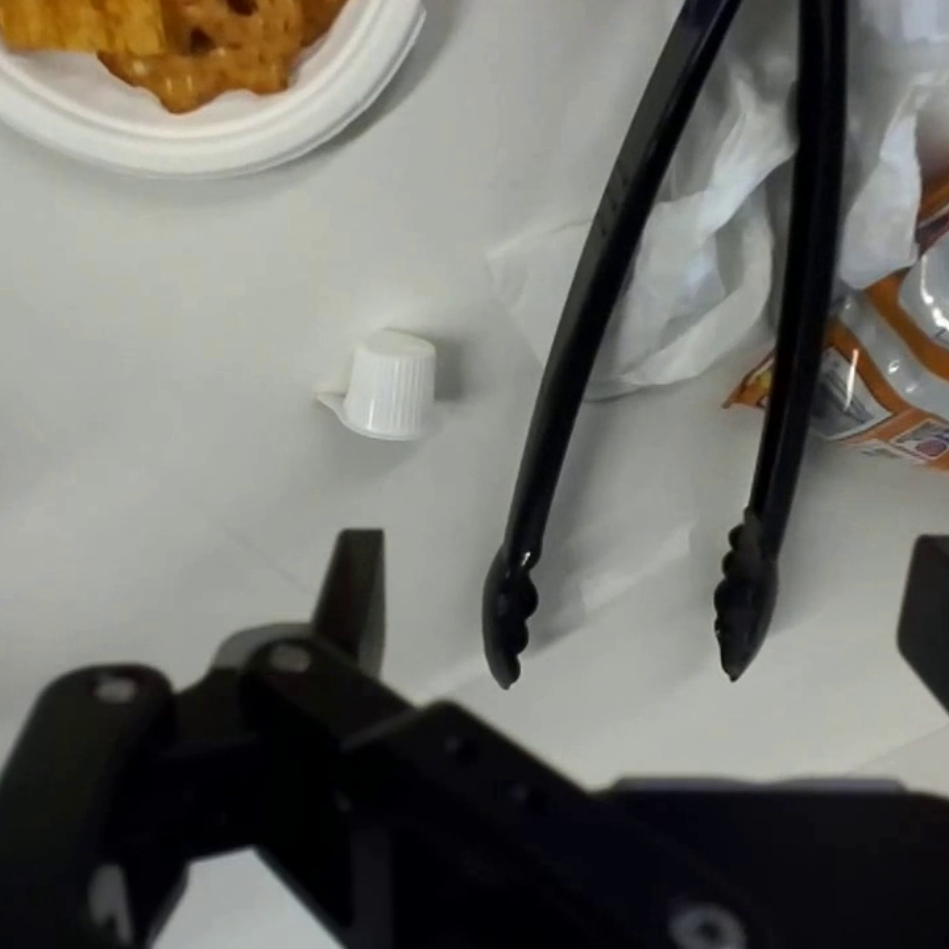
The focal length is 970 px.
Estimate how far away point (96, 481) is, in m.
0.36
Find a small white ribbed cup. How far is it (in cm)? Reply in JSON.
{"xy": [382, 410], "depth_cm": 31.8}
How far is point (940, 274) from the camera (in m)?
0.28
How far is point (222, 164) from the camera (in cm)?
28.1
